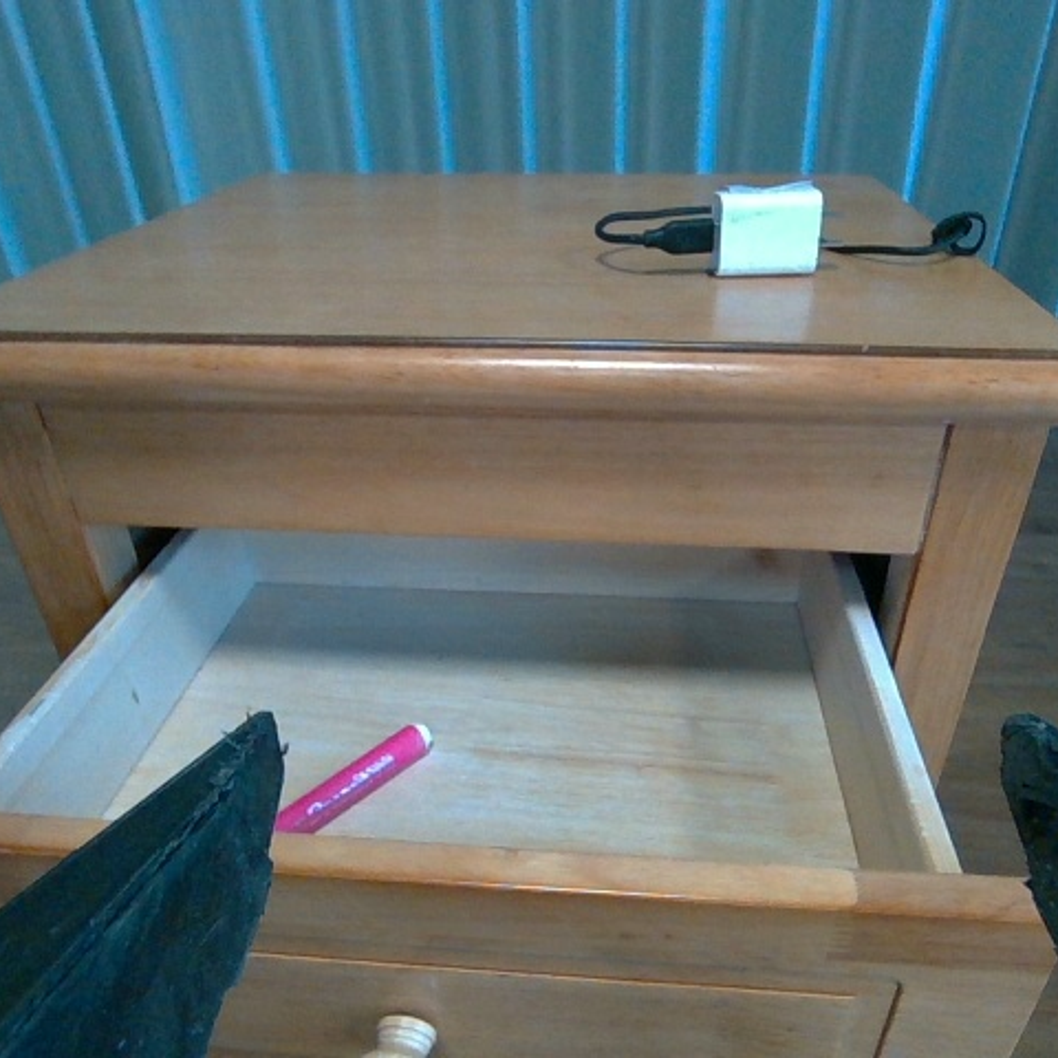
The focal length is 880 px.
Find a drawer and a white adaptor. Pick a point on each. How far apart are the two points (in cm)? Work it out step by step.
Drawer: pixel (668, 810), depth: about 39.6 cm
White adaptor: pixel (765, 225), depth: about 40.0 cm
Offset in the image plane: about 27.0 cm
Depth offset = 40.0 - 39.6 = 0.4 cm
Distance = sqrt(offset in the image plane^2 + depth offset^2) = sqrt(27.0^2 + 0.4^2) = 27.0 cm
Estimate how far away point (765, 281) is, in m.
0.40
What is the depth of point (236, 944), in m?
0.09
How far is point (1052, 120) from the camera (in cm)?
126.8
